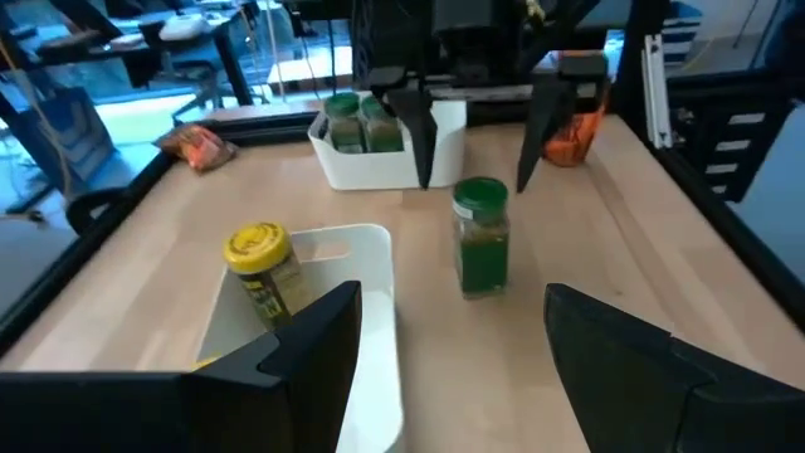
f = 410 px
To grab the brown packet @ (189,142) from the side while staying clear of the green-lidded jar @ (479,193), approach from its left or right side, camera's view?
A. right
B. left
B.
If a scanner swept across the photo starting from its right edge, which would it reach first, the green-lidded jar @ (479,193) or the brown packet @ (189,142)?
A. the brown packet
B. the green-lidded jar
B.
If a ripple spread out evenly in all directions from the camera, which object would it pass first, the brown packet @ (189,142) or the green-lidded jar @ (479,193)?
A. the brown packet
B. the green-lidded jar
B.
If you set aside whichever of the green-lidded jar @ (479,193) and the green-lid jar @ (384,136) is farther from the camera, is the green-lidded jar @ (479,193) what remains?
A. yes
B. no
A.
